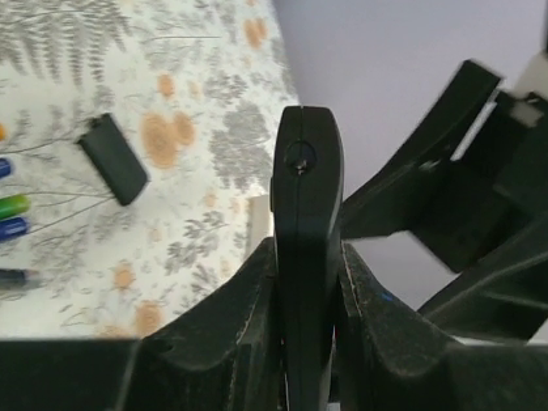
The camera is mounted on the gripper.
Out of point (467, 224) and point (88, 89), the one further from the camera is point (88, 89).
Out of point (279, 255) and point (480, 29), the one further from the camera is point (480, 29).
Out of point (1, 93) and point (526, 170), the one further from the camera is point (1, 93).
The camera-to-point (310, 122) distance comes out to 10.3 centimetres.
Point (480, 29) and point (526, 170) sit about 52.7 centimetres from each other.
